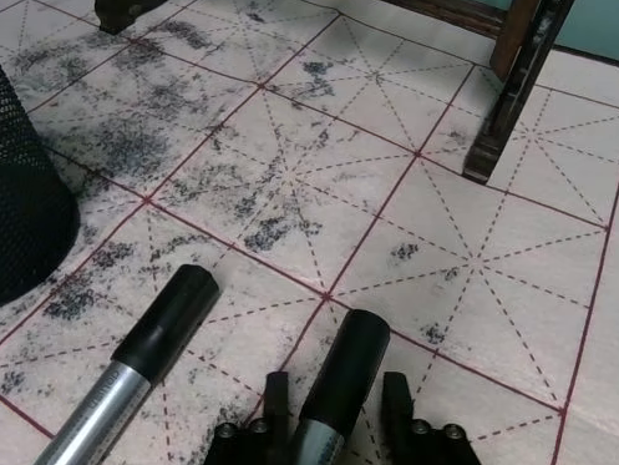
Input: Can you tell if point (318, 129) is closer to the camera than point (385, 453)? Yes or no?
Output: No.
Input: What's the z-distance of the marker @ (348, 359) from the camera?
Output: Around 175 mm.
Input: So how far away from us is point (613, 464) in this picture?
Output: Around 167 mm.
Input: Give an estimate of the distance between the marker @ (348, 359) and point (613, 464).
Output: Around 99 mm.
Input: Point (315, 383) is how far from the camera?
Output: Around 174 mm.
Input: distance from point (115, 82) to point (318, 129)?
Output: Around 127 mm.
Input: What is the direct line distance between point (315, 383) and point (324, 449)?
Output: Around 23 mm.
Input: How far off is point (435, 413) from whoever took this picture?
Output: Around 179 mm.
